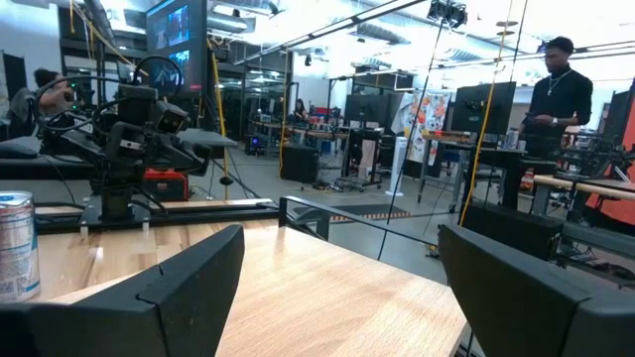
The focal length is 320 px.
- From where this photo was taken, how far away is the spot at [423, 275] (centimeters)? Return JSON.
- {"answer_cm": 252.2}
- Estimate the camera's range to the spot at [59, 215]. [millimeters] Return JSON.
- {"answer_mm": 666}
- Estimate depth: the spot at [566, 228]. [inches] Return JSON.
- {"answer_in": 92.4}
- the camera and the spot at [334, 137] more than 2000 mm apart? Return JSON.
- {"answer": true}
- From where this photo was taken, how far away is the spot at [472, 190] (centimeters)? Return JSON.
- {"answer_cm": 235.7}
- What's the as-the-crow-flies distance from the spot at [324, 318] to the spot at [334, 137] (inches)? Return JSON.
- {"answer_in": 183.3}
